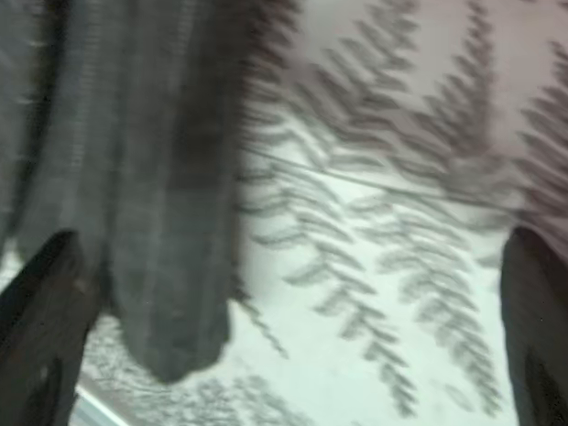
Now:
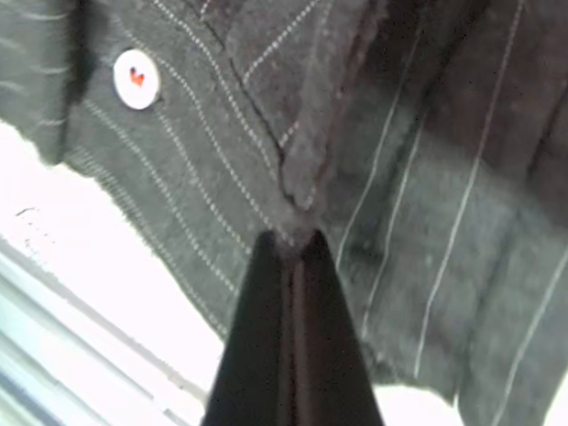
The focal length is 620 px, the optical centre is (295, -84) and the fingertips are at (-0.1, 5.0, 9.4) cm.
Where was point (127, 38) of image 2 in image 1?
out of view
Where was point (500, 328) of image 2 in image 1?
[132, 243]
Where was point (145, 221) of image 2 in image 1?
out of view
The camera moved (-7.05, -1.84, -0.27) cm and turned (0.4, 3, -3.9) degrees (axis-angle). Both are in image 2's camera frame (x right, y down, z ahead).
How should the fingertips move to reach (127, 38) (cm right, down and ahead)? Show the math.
In image 1: out of view, so can't triangulate
Estimated depth: about 13.8 cm
Right of the camera: about -3.7 cm
Down from the camera: about 2.5 cm
From the fingertips = (right, down, depth) - fingertips = (-3.7, 2.5, 13.8) - (-0.1, 5.0, 9.4) = (-3.6, -2.5, 4.4) cm
Is that point where the fingertips would close? no
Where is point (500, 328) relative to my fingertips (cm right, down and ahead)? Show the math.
In image 1: (132, 243)
Lens distortion: small
Without the rotation = (132, 243) rotated by (-0.4, -3, 3.9) degrees = (73, 241)
Parallax in x = 73 - 500 = -427 px
Pixels from centre = 73 - 295 = -222 px
Depth = (focal length * move right - pixels from centre * move ahead) / parallax = (620 * (-7.05) - (-222) * (-0.27)) / (-427) = (-4371 - 59.94) / (-427) = -4430.94 / (-427) = 10.4 cm
Right of the camera: about 3.5 cm
Down from the camera: about 6.5 cm
From the fingertips = (right, down, depth) - fingertips = (3.5, 6.5, 10.4) - (-0.1, 5.0, 9.4) = (3.6, 1.5, 1.0) cm
Is that point where the fingertips would close? maybe
